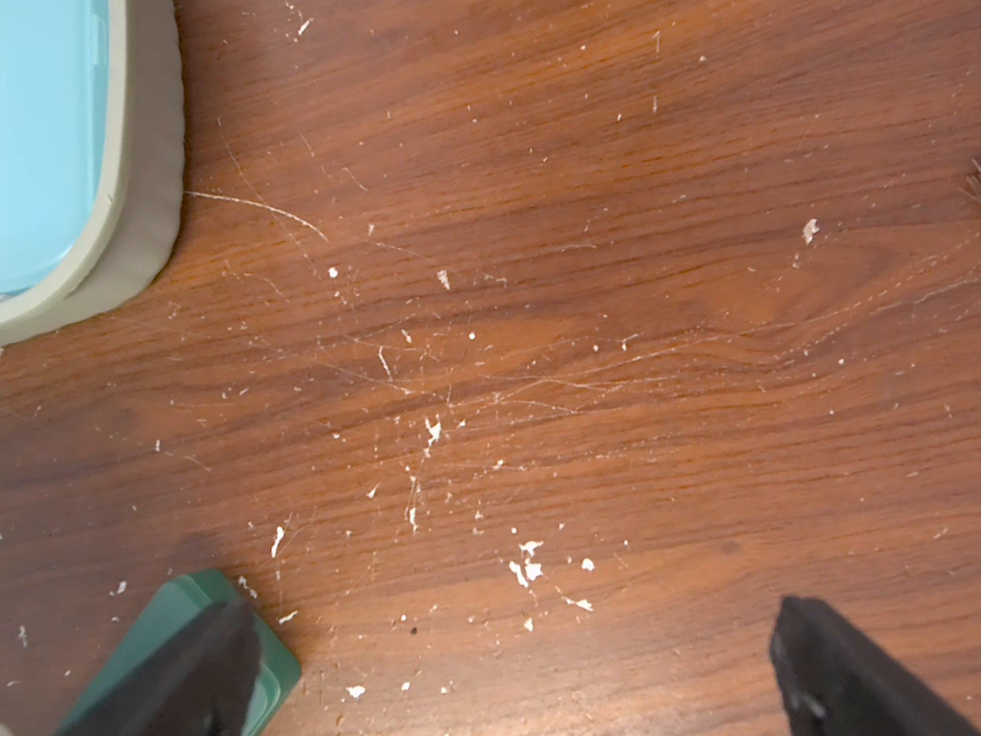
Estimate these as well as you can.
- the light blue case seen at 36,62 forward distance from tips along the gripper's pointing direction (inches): 10
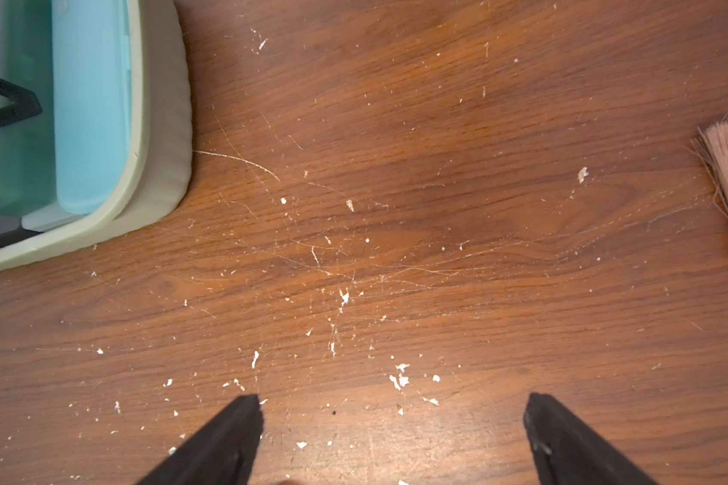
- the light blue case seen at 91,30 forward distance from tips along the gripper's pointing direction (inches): 9
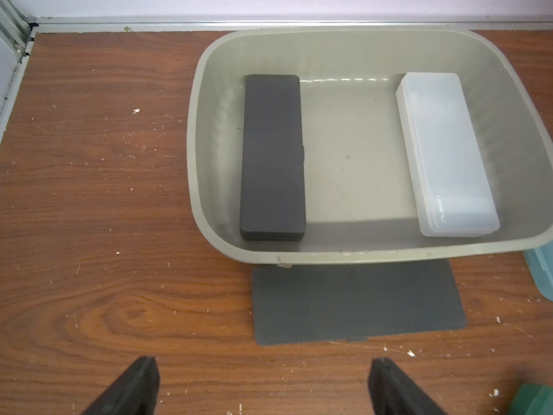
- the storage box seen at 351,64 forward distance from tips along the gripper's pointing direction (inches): 12
